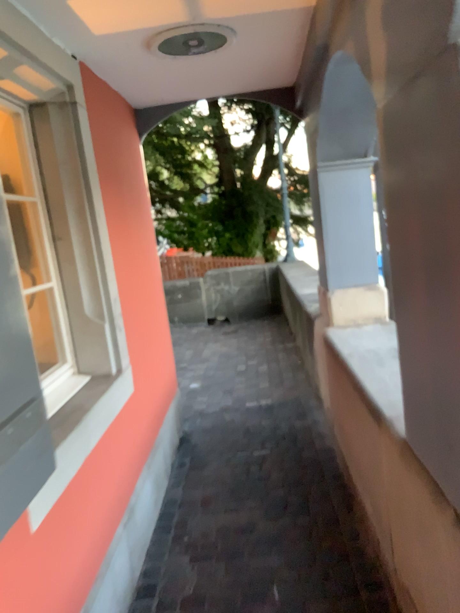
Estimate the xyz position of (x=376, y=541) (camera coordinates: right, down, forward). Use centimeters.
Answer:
(54, 88, 188)

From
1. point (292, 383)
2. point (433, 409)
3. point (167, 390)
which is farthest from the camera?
point (292, 383)

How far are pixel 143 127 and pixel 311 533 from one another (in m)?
2.46

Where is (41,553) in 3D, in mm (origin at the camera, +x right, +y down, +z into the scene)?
(-509, 686, 1398)

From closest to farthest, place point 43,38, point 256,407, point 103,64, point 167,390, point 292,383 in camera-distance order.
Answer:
1. point 43,38
2. point 103,64
3. point 167,390
4. point 256,407
5. point 292,383

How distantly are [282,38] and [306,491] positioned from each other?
7.15ft

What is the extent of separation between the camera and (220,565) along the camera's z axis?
2156 mm

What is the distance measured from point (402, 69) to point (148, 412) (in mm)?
2202

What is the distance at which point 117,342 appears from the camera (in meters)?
2.42

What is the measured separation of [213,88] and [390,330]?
67.6 inches

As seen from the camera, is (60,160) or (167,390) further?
(167,390)

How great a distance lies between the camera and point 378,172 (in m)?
1.43

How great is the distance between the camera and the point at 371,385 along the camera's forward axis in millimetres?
2051

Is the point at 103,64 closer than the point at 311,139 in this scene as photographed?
Yes

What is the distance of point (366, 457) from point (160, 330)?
1.75 meters

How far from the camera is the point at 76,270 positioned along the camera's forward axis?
224cm

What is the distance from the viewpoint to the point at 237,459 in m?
3.08

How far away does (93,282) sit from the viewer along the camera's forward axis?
2277 mm

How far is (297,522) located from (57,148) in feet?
6.48

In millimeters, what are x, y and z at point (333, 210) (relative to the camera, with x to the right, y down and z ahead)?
(604, -517, 2994)

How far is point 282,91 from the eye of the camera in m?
3.19

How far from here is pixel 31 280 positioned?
2301 mm

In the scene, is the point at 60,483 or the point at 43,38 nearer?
the point at 60,483
